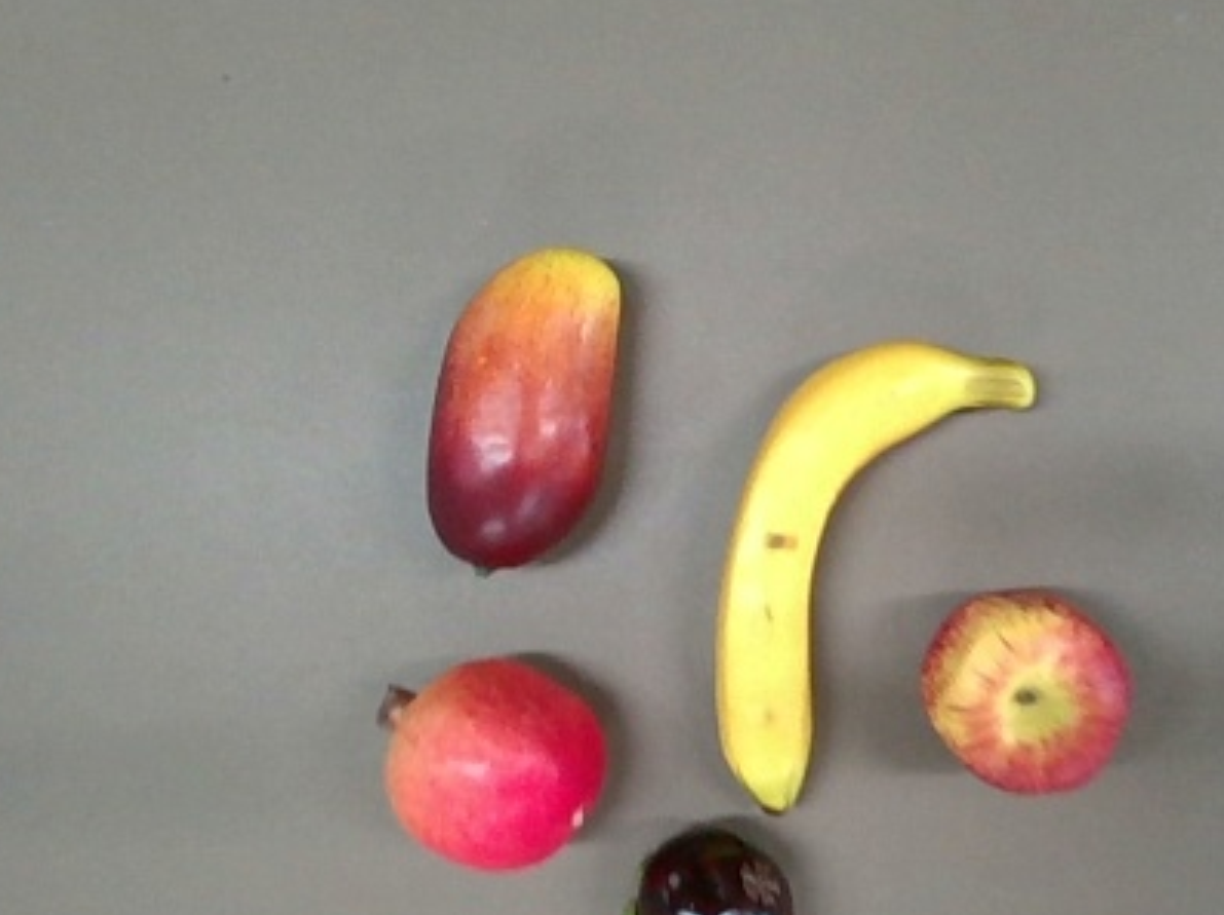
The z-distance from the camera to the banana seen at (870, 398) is 431mm.
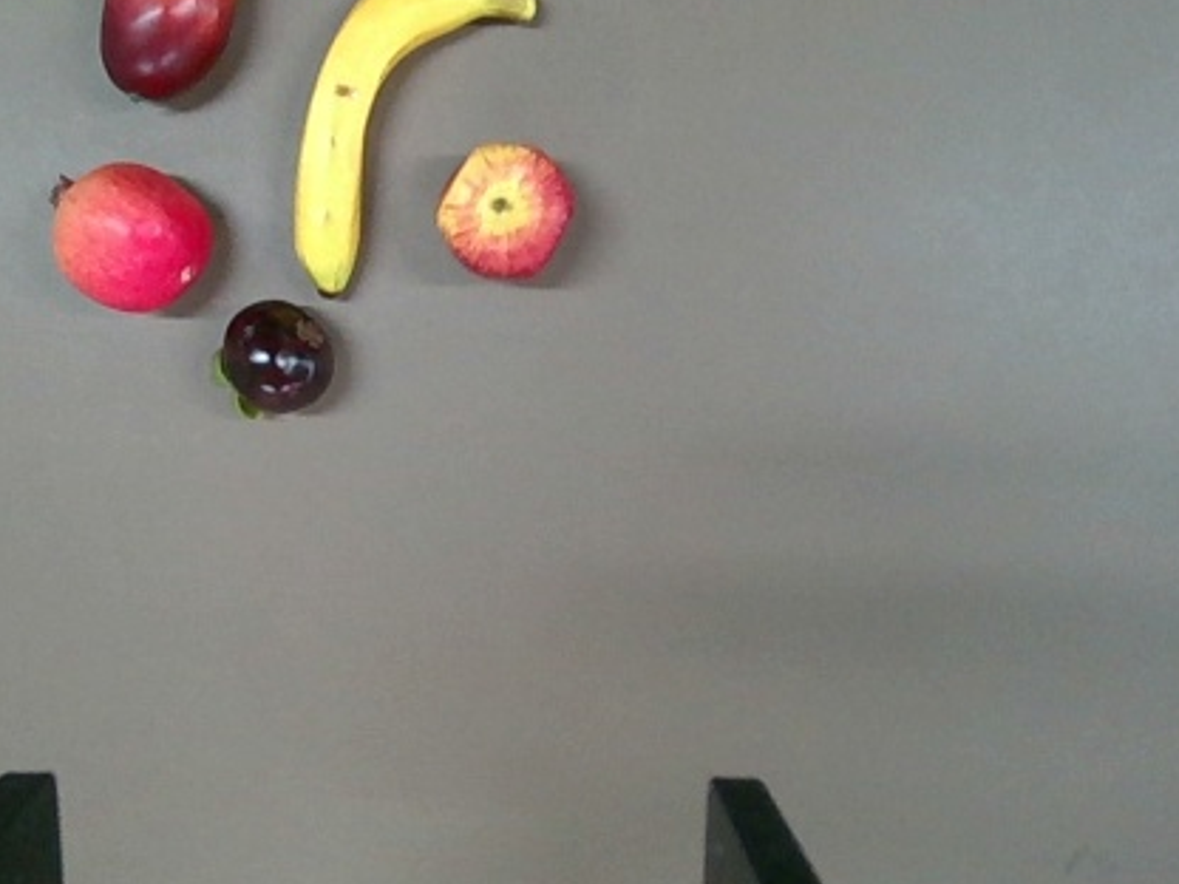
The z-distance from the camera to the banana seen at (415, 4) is 564mm.
